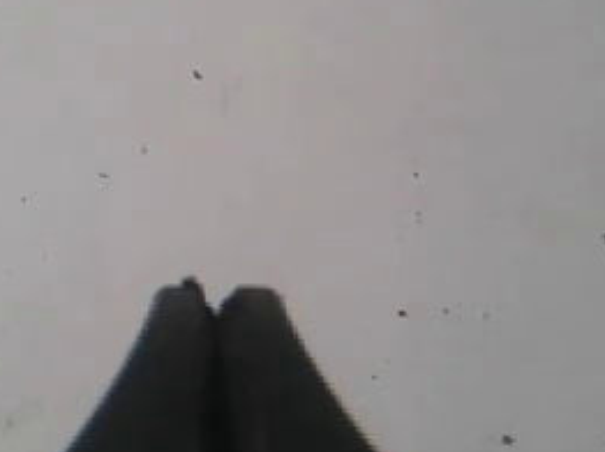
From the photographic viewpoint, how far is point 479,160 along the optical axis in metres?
0.373

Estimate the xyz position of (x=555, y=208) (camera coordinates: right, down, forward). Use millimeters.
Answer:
(77, -6, 360)

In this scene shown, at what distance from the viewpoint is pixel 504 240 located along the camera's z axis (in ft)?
1.145

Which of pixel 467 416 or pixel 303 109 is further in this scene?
pixel 303 109

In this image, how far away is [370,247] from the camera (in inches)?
13.48

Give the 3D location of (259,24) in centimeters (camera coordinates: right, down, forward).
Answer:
(-1.5, -7.4, 41.5)

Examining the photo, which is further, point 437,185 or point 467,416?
point 437,185

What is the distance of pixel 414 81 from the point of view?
1.310 ft

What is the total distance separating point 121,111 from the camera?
0.376 m

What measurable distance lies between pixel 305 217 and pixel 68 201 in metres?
0.073

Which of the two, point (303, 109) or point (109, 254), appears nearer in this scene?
point (109, 254)

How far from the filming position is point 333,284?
331mm

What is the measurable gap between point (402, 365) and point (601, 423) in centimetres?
5.1

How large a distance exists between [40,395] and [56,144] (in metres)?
0.098

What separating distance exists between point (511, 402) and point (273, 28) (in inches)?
6.66

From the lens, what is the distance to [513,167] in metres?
0.372

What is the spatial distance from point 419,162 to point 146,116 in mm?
91

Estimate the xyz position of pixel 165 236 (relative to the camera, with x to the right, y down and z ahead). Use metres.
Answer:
(-0.041, 0.003, 0.339)

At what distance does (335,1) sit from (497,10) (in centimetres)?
6.1

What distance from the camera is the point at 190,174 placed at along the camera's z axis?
35.8 cm

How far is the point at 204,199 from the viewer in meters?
0.351
